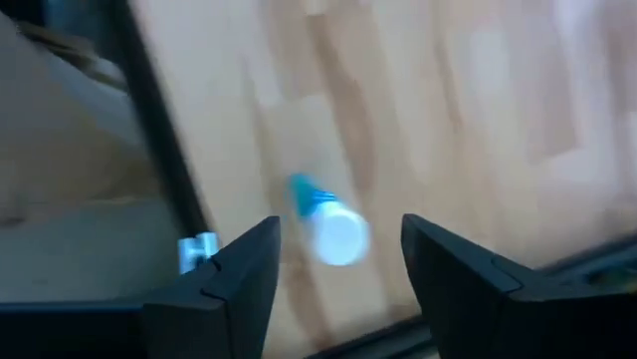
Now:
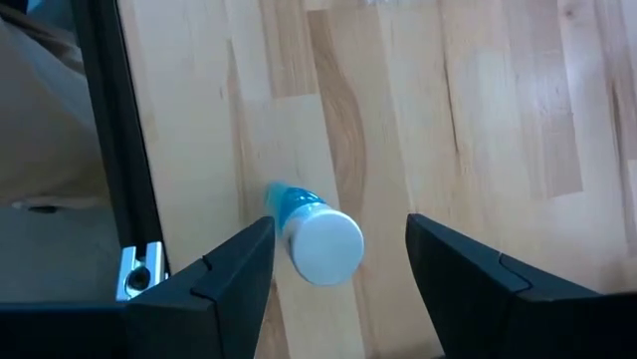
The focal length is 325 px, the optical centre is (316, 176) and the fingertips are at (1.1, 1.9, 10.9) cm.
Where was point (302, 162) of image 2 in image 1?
[316, 154]
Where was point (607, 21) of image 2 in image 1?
out of view
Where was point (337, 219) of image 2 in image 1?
[344, 220]
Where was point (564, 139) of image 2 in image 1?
[560, 98]
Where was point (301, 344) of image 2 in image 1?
[332, 305]
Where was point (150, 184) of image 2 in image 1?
[192, 190]
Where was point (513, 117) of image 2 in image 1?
[508, 84]
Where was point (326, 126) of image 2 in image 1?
[335, 121]
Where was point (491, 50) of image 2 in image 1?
[484, 21]
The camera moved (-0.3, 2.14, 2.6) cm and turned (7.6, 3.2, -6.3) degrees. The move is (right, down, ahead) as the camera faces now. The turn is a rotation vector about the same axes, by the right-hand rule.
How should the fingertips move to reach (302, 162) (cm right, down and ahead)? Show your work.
Match in image 1: (316, 154)
Lens distortion: small
Corrected for the turn = (316, 154) rotated by (-7.6, -3.2, 6.3) degrees = (298, 196)
Parallax in y = 196 - 162 = 34 px
Pixels from centre = 196 - 176 = 20 px
Depth = (focal length × move down - pixels from centre × move ahead) / parallax = (325 × 2.14 - 20 × 2.6) / 34 = (695.5 - 52) / 34 = 643.5 / 34 = 18.9 cm
Right of the camera = (x - centre x) × depth / focal length = (302 - 316) × 18.9 / 325 = -0.8 cm
Down from the camera = (y - centre y) × depth / focal length = (162 - 176) × 18.9 / 325 = -0.8 cm
From the fingertips = (right, down, depth) - fingertips = (-0.8, -0.8, 18.9) - (1.1, 1.9, 10.9) = (-1.9, -2.7, 8.0) cm
If I closed now, would that point be between the fingertips? no
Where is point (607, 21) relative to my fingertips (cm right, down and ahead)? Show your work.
Match in image 1: out of view, so can't triangulate
Estimated depth ≈ 22.6 cm
Right of the camera ≈ 20.5 cm
Down from the camera ≈ -10.9 cm
From the fingertips = (right, down, depth) - fingertips = (20.5, -10.9, 22.6) - (1.1, 1.9, 10.9) = (19.4, -12.8, 11.7) cm
If I closed now, would that point be between the fingertips? no
